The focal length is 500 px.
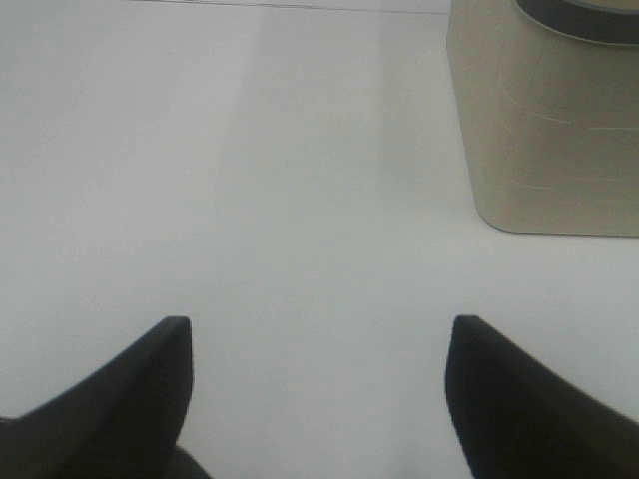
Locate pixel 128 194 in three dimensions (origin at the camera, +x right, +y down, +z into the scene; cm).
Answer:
(-18.0, -2.7, 47.2)

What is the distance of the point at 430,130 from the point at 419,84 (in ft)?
0.256

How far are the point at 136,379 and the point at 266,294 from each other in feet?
1.034

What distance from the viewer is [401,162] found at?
491 millimetres

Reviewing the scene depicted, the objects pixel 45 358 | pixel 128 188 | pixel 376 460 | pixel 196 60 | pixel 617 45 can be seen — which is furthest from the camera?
pixel 196 60

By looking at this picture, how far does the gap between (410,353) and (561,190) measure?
0.552 ft

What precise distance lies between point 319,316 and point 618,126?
0.244 metres

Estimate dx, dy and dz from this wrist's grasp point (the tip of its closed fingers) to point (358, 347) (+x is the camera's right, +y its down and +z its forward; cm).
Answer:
(2.9, 6.2, 25.1)

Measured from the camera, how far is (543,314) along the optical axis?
0.385 meters

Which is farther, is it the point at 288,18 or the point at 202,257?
the point at 288,18

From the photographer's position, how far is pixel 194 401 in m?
0.350

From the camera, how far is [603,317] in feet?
1.256

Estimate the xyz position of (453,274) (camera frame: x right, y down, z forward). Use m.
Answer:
(0.110, 0.043, 0.409)

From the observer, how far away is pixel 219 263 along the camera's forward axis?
421mm

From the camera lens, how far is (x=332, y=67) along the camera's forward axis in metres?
0.592

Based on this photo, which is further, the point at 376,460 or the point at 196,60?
the point at 196,60

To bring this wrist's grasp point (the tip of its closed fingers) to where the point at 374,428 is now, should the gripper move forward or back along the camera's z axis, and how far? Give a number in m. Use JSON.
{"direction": "forward", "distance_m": 0.216}

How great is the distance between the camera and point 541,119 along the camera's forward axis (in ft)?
1.086

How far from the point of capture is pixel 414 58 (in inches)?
23.55

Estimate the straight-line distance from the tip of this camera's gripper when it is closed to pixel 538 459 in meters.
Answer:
0.054

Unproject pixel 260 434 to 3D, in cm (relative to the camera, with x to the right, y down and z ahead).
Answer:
(-4.0, 14.2, 33.5)

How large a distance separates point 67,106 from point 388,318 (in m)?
0.423

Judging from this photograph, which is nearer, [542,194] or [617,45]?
[617,45]

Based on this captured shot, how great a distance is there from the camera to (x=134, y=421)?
8.6cm

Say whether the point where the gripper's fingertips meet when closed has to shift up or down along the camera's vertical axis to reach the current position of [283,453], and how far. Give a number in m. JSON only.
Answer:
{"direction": "down", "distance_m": 0.119}

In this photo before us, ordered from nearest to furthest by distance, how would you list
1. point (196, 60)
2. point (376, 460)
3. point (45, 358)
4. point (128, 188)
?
1. point (376, 460)
2. point (45, 358)
3. point (128, 188)
4. point (196, 60)

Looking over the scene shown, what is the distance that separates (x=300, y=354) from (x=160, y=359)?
0.282 m
